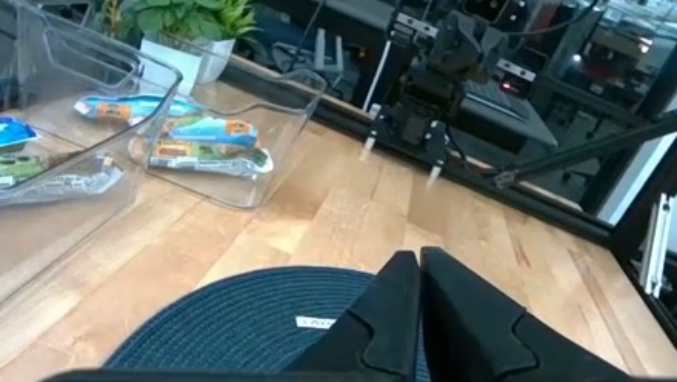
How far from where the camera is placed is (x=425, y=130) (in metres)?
0.745

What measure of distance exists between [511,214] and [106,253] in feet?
1.848

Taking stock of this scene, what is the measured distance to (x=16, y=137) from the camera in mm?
380

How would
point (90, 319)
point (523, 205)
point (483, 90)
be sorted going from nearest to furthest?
point (90, 319) → point (523, 205) → point (483, 90)

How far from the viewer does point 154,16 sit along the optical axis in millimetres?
537

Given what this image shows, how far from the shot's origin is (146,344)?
289 mm

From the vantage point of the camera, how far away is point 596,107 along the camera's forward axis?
353.8cm

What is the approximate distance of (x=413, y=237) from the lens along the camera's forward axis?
0.540m

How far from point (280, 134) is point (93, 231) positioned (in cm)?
32.9

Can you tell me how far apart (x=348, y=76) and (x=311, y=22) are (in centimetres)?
13.4

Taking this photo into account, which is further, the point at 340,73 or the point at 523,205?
the point at 340,73

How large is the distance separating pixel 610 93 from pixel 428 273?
397.1 centimetres

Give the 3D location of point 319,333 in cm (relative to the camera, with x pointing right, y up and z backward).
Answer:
(-1.3, -9.9, -34.9)

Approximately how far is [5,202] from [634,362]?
55.7 centimetres

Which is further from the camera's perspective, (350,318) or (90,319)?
(90,319)

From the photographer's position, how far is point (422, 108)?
73.3 cm

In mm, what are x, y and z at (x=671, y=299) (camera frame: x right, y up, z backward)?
(519, -169, -753)

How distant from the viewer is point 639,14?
328.7 centimetres

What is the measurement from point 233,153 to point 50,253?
0.675 ft

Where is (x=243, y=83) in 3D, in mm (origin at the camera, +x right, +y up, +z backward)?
(-143, 163, -763)

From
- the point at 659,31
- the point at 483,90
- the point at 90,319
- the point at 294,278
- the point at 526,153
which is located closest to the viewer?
the point at 90,319

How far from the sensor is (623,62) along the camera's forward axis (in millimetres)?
3397

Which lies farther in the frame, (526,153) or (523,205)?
(526,153)
